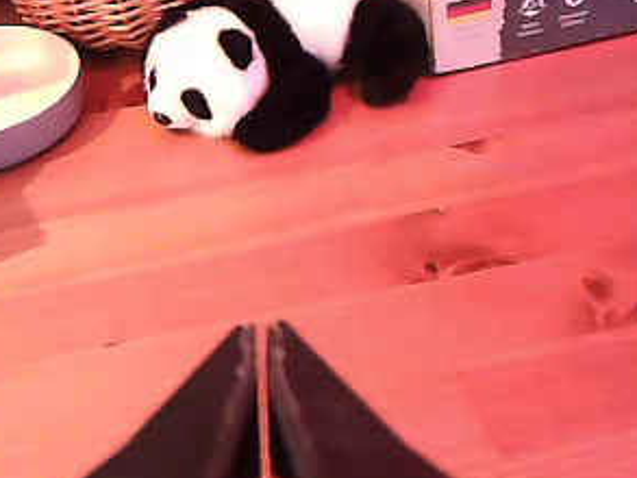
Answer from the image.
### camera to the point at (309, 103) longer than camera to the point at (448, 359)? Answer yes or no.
yes

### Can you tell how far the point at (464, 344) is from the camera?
roughly 38.4 centimeters

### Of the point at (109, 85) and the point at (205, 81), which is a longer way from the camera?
the point at (109, 85)

